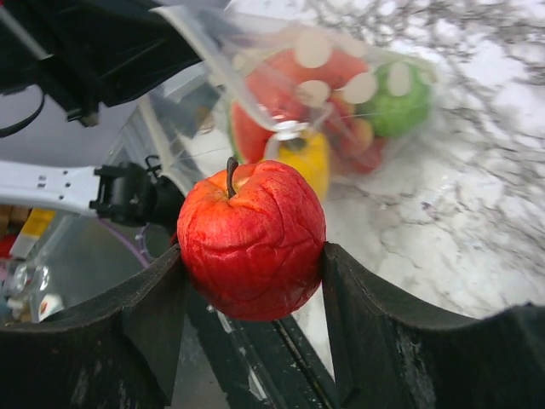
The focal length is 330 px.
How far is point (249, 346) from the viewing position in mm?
453

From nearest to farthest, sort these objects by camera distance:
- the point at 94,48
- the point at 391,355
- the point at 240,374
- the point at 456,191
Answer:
1. the point at 391,355
2. the point at 94,48
3. the point at 456,191
4. the point at 240,374

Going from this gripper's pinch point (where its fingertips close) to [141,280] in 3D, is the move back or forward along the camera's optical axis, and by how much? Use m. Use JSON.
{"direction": "back", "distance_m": 0.051}

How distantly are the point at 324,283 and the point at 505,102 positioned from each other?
32.2cm

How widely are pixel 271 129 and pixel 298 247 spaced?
127 mm

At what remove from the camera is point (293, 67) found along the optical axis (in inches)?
10.10

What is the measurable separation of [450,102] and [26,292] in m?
0.967

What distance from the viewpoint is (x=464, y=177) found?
34.3 cm

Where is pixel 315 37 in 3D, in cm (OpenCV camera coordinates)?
(3.1, -13.1, 25.7)

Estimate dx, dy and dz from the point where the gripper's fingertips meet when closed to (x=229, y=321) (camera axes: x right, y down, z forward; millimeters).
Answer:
(-60, 145, 329)

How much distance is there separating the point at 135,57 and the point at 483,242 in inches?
13.32

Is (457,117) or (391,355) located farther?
(457,117)

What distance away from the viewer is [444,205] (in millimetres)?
349

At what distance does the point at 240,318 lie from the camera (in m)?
0.134

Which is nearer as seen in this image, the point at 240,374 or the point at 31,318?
the point at 240,374

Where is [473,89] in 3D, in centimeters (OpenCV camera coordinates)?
(21.3, -12.5, 35.3)

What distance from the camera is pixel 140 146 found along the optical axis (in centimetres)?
69.0

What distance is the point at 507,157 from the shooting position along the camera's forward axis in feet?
1.066

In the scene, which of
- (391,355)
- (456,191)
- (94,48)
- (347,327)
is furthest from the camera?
(456,191)

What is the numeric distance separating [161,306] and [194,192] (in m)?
0.053

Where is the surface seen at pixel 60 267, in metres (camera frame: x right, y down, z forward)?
(-0.512, 0.144, 0.789)

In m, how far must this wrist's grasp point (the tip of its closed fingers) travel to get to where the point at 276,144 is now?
0.115

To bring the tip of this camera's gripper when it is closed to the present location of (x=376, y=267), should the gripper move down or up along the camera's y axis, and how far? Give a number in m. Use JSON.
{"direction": "down", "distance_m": 0.050}

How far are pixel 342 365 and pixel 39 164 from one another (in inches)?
31.54

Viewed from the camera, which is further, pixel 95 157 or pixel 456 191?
pixel 95 157

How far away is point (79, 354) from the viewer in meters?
0.055

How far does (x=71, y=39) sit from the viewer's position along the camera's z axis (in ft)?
0.597
